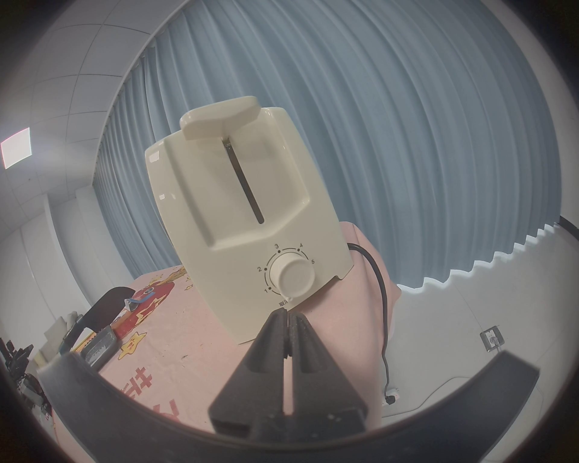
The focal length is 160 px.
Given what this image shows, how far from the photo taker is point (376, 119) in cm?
52.6

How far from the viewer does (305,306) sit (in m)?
0.121

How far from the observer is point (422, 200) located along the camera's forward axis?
612 millimetres

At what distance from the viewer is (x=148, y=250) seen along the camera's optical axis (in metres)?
1.556

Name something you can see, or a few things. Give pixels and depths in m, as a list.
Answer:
- toaster [200, 206]: 0.087 m

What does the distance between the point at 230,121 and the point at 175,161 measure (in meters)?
0.041

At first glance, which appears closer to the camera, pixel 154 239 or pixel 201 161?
pixel 201 161

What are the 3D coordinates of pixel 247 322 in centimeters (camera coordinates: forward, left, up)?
(10.3, 3.0, -6.7)

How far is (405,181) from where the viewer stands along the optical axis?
0.608 meters

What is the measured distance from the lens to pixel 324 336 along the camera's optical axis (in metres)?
0.092

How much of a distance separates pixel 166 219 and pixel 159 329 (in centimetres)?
19.8

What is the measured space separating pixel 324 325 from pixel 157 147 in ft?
0.535

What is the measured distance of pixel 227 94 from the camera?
0.631 metres

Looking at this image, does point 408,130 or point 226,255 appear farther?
point 408,130

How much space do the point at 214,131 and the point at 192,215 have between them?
53 millimetres

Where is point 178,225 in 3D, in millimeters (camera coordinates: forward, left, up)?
(84, 67, 4)

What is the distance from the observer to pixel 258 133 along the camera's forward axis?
0.099 m

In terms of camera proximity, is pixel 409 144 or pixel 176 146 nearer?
pixel 176 146
